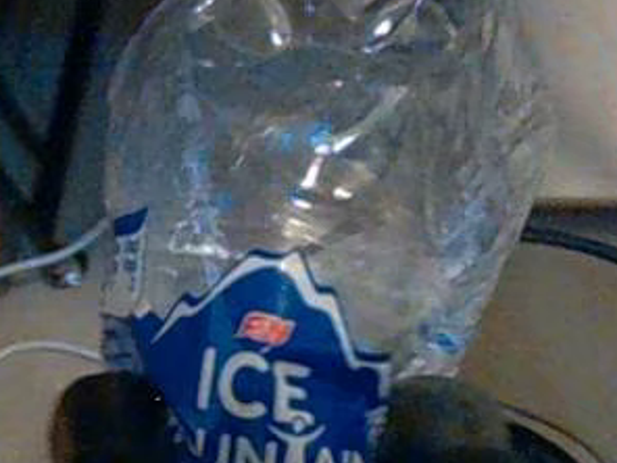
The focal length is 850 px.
So is the spot at pixel (x=301, y=245) further from the camera than 0.2 m, would you say? Answer yes or no.
No.
So is the spot at pixel (x=280, y=172) further from the camera than 0.058 m, would you say? Answer yes or no.
Yes.
So is the spot at pixel (x=497, y=207) further from the camera than 0.06 m, would you say? Answer yes or no.
Yes.
So is the spot at pixel (x=180, y=340) further from the camera than 0.2 m, would you say? Answer yes or no.
No.
So is the spot at pixel (x=157, y=380) further from the camera than 0.036 m, would you say? Answer yes or no.
Yes.
So is the spot at pixel (x=176, y=301) further from the camera than 0.19 m, would you say? Answer yes or no.
No.
Compute the depth of the spot at pixel (x=378, y=182) in camera coordinates. [metres] Answer in a sentence.
The estimated depth of the spot at pixel (x=378, y=182) from the camera is 0.092 m.
Please compute the straight-line distance between the spot at pixel (x=301, y=245) and the spot at pixel (x=497, y=207). [metres] Answer in a sentence.
The straight-line distance between the spot at pixel (x=301, y=245) and the spot at pixel (x=497, y=207) is 0.028 m.
